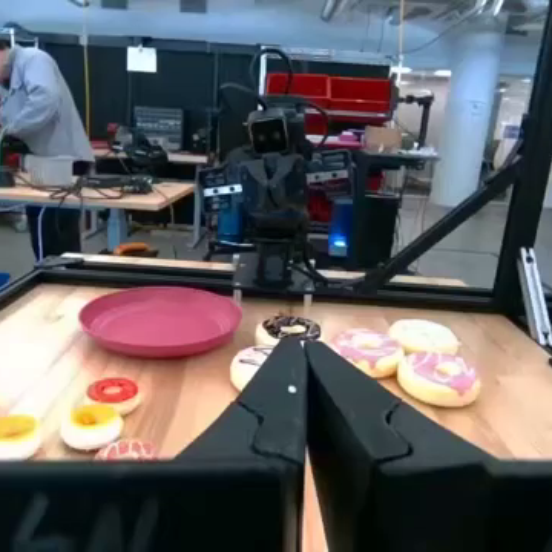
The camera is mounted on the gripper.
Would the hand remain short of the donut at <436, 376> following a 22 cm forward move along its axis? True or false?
True.
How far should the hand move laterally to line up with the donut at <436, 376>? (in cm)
Right by 16.5 cm.
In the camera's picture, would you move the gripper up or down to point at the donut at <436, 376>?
Down.
